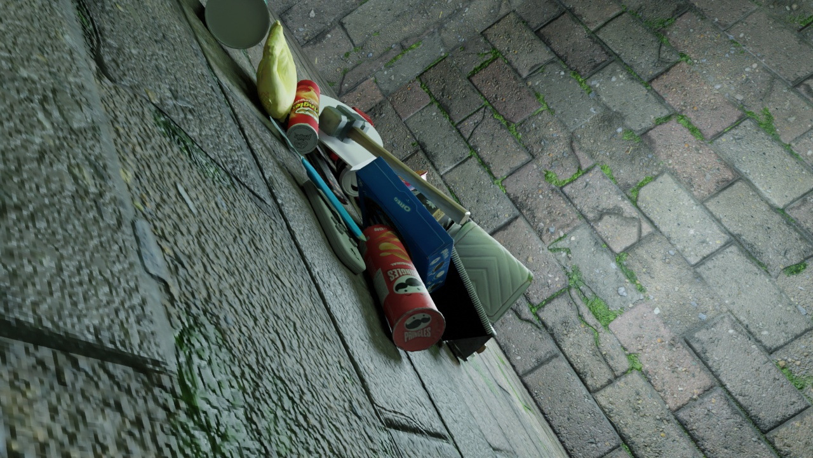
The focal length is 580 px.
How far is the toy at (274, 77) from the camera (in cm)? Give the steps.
Edges: (276, 20), (276, 119)
Real size across the view ≈ 16.2 cm
Size in the image = 119 − 20 = 99 px
Distance from the camera = focal length × real size ÷ size in the image = 580 × 16.2 ÷ 99 = 94.9 cm
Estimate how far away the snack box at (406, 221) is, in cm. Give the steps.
Edges: (355, 172), (446, 275)
Real size across the view ≈ 24.3 cm
Size in the image = √((446 − 355)² + (275 − 172)²) = 137 px
Distance from the camera = focal length × real size ÷ size in the image = 580 × 24.3 ÷ 137 = 102.9 cm
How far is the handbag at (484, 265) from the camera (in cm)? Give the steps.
Edges: (453, 224), (500, 318)
Real size across the view ≈ 22.2 cm
Size in the image = √((500 − 453)² + (318 − 224)²) = 105 px
Distance from the camera = focal length × real size ÷ size in the image = 580 × 22.2 ÷ 105 = 122.6 cm
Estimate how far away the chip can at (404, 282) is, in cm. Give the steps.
Edges: (367, 227), (427, 348)
Real size across the view ≈ 19.9 cm
Size in the image = √((427 − 367)² + (348 − 227)²) = 135 px
Distance from the camera = focal length × real size ÷ size in the image = 580 × 19.9 ÷ 135 = 85.5 cm
